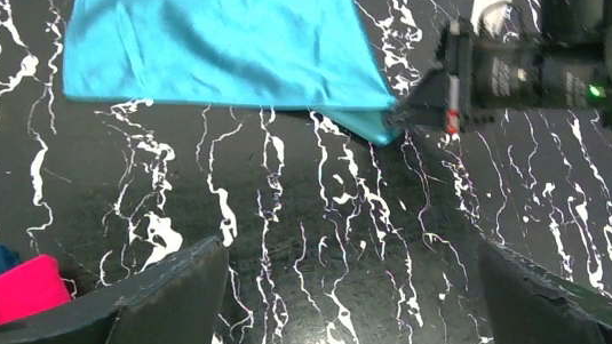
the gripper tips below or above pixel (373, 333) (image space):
above
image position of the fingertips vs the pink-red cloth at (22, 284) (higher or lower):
higher
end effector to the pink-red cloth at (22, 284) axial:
6.0 centimetres
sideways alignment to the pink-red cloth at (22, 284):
22.5 centimetres left
